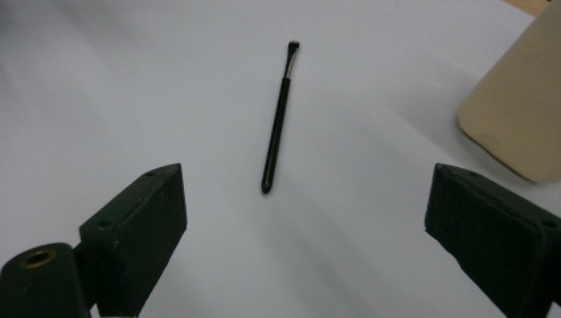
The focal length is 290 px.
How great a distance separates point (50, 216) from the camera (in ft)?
0.564

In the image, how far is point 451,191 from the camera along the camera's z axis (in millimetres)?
85

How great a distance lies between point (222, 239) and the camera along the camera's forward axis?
0.561 ft

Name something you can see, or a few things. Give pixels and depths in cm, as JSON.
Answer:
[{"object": "brush", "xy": [278, 119], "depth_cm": 21.5}, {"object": "cup", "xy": [523, 113], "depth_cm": 17.4}]

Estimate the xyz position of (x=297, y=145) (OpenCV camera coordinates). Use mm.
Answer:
(12, -10, 208)

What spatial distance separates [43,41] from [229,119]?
18.6cm

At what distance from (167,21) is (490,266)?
29.9 centimetres

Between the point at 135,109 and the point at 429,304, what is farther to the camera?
the point at 135,109

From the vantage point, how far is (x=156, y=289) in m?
0.155

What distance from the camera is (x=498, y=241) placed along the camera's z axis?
69 mm

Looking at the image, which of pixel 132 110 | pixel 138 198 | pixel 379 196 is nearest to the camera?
pixel 138 198

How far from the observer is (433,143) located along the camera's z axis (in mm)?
214

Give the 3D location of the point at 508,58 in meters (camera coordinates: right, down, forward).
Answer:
(0.139, -0.061, 0.173)

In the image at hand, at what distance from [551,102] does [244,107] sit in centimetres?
19.0

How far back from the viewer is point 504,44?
27.9cm

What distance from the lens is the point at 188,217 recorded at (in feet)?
0.579

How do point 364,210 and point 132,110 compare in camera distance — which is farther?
point 132,110

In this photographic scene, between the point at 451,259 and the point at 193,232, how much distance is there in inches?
6.13
